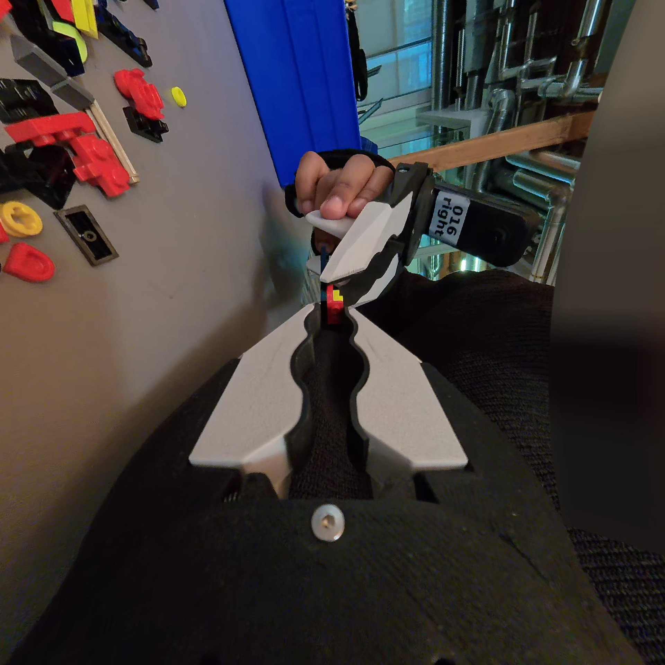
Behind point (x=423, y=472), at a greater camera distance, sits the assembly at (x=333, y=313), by 8 cm.
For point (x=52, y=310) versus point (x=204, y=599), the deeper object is point (x=52, y=310).
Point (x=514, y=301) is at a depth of 28 cm.
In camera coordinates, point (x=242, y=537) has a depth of 5 cm.
